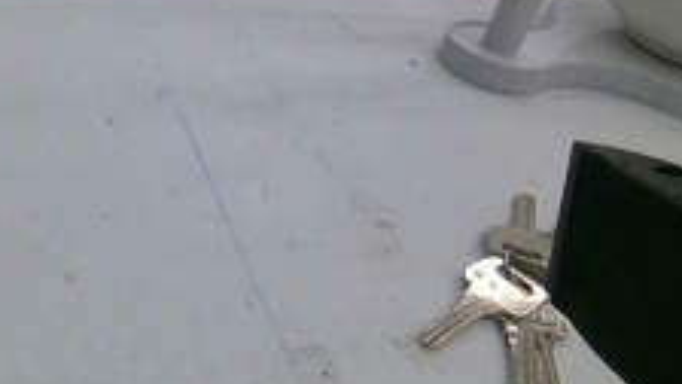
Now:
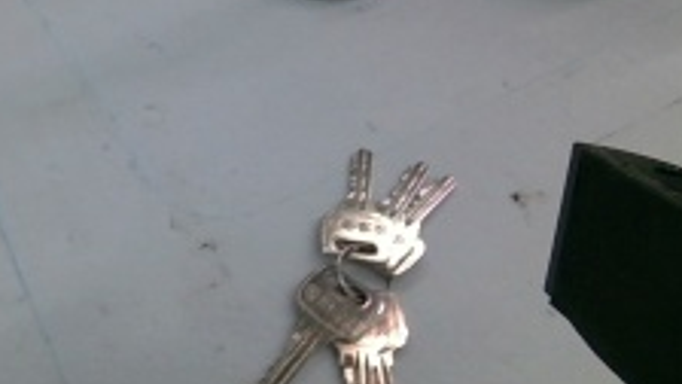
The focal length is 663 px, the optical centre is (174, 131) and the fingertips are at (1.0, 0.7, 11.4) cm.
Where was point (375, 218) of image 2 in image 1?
[539, 238]
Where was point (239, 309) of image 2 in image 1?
[410, 273]
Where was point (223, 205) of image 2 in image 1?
[398, 201]
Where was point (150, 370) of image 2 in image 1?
[330, 294]
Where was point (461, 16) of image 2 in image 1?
[617, 129]
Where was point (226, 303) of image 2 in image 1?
[399, 266]
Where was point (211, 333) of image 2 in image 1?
[385, 284]
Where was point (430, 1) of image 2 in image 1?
[588, 113]
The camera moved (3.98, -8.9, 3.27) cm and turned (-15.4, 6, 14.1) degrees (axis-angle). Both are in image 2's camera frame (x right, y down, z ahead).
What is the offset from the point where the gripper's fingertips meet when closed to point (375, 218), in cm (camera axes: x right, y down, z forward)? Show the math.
Same point in image 1: (539, 238)
Lens distortion: small
Without the rotation = (539, 238) rotated by (15.4, -6, -14.1) degrees = (449, -21)
Disparity in y = -21 − 218 = -239 px
Pixels from centre = -21 − 131 = -152 px
Depth = (focal length × move down − pixels from centre × move ahead) ÷ disparity = (663 × (-8.9) − (-152) × 3.27) ÷ (-239) = (-5900.7 − (-497.04)) ÷ (-239) = -5403.66 ÷ (-239) = 22.6 cm
Right of the camera = (x − centre x) × depth ÷ focal length = (375 − 174) × 22.6 ÷ 663 = 6.9 cm
Down from the camera = (y − centre y) × depth ÷ focal length = (218 − 131) × 22.6 ÷ 663 = 3.0 cm
Offset = (right, down, depth) − fingertips = (6.9, 3.0, 22.6) − (1.0, 0.7, 11.4) = (5.9, 2.3, 11.2) cm
Between the fingers? no
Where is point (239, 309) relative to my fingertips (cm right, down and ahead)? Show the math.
Same point in image 1: (410, 273)
Lens distortion: small
Without the rotation = (410, 273) rotated by (15.4, -6, -14.1) degrees = (337, 42)
Disparity in y = 42 − 309 = -267 px
Pixels from centre = 42 − 131 = -89 px
Depth = (focal length × move down − pixels from centre × move ahead) ÷ disparity = (663 × (-8.9) − (-89) × 3.27) ÷ (-267) = (-5900.7 − (-291.03)) ÷ (-267) = -5609.67 ÷ (-267) = 21.0 cm
Right of the camera = (x − centre x) × depth ÷ focal length = (239 − 174) × 21.0 ÷ 663 = 2.1 cm
Down from the camera = (y − centre y) × depth ÷ focal length = (309 − 131) × 21.0 ÷ 663 = 5.6 cm
Offset = (right, down, depth) − fingertips = (2.1, 5.6, 21.0) − (1.0, 0.7, 11.4) = (1.1, 4.9, 9.6) cm
Between the fingers? no
